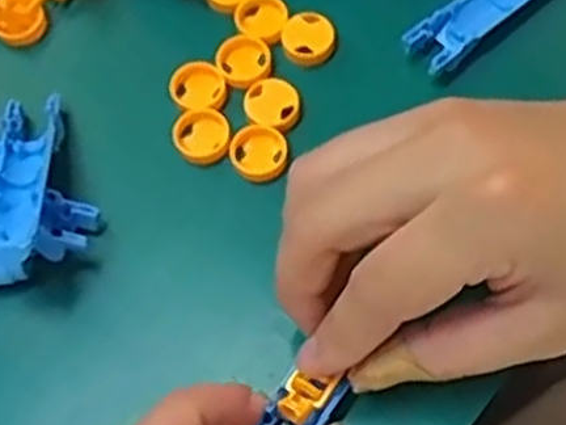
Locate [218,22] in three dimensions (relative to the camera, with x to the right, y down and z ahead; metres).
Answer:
(-0.025, -0.074, 0.369)

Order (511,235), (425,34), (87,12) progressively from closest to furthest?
(511,235)
(425,34)
(87,12)

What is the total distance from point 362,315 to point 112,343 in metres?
0.100

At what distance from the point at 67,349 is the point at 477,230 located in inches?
5.94

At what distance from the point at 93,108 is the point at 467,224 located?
0.174 meters

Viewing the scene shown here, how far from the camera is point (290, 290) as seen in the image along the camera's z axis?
0.267 meters

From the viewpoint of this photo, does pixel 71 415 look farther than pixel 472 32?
No

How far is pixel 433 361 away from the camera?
0.864 feet

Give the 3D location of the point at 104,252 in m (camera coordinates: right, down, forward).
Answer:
(-0.062, 0.014, 0.327)

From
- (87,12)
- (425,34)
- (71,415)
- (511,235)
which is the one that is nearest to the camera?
(511,235)

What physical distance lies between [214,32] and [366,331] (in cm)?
16.1

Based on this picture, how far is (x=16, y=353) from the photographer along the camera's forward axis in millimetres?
310

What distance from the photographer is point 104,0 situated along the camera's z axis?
1.223 ft

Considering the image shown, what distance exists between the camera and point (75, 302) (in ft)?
1.045

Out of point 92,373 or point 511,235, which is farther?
point 92,373

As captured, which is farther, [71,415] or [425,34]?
[425,34]

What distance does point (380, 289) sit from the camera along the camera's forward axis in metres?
0.246

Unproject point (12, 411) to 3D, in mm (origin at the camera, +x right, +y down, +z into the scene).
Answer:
(-86, 63, 302)

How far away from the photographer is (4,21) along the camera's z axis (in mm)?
352

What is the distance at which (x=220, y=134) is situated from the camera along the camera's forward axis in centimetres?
33.3

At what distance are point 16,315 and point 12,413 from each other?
0.108ft

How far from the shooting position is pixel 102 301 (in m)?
0.319

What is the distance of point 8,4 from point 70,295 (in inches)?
4.44
